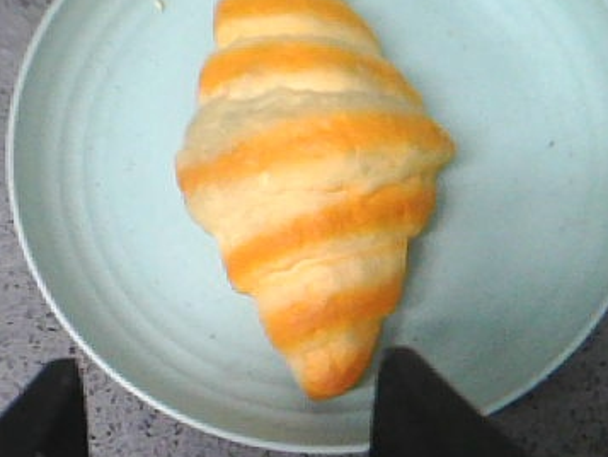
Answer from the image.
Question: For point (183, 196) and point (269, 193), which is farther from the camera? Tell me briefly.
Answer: Farther: point (183, 196)

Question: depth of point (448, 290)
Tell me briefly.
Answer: Around 27.0 cm.

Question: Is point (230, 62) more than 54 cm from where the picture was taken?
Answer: No.

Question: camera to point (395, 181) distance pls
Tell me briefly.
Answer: 24.2 cm from the camera.

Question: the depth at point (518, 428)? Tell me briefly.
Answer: The depth is 26.1 cm.

